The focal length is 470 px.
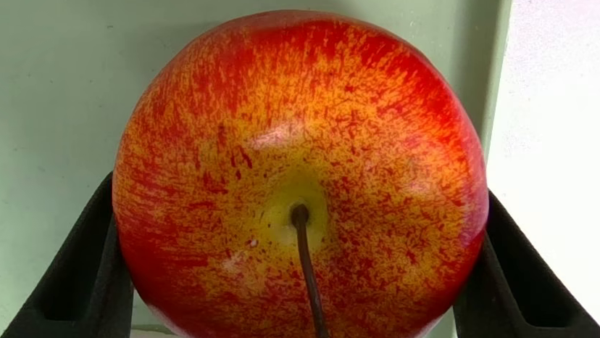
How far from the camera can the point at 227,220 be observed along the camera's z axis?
8.0 centimetres

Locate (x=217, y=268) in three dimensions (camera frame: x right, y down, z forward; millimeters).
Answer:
(-15, 18, 81)

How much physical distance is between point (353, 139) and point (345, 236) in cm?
1.7

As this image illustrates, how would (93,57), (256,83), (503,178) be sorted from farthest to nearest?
1. (503,178)
2. (93,57)
3. (256,83)

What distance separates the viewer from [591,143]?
15.6 cm

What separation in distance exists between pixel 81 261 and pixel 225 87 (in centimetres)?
4.4

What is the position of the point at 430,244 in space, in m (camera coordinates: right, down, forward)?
(0.022, 0.013, 0.085)

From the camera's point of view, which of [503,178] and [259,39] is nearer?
[259,39]

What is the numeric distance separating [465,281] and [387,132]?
34mm

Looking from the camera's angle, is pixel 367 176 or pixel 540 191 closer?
pixel 367 176

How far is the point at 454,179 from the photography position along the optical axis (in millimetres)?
84

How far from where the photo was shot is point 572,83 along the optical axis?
0.150 m

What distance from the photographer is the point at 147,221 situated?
8.1 centimetres

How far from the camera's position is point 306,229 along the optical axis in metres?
0.082

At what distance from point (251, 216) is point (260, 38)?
0.030 m

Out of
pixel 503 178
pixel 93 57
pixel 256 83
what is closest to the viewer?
pixel 256 83

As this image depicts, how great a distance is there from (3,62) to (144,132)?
0.084 metres

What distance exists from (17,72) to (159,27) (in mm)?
46

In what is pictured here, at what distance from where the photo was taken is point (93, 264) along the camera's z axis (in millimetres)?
87

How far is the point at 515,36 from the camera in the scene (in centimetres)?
14.4

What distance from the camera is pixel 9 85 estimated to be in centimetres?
13.5

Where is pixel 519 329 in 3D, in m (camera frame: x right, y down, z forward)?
(0.034, 0.025, 0.077)
